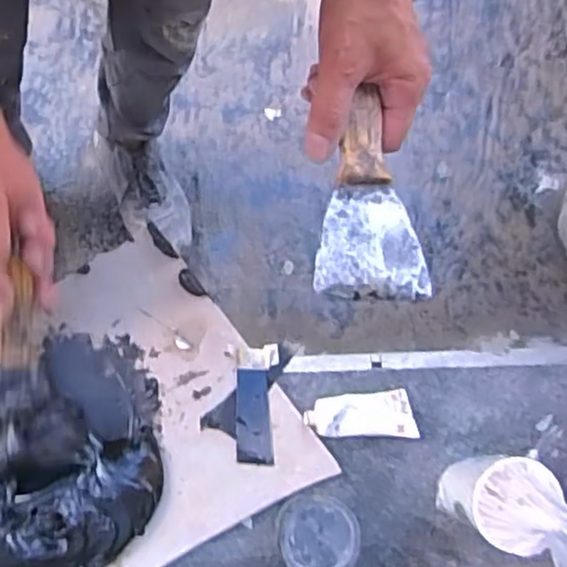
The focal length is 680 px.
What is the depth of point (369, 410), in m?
0.591
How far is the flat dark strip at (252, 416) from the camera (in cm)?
59.6
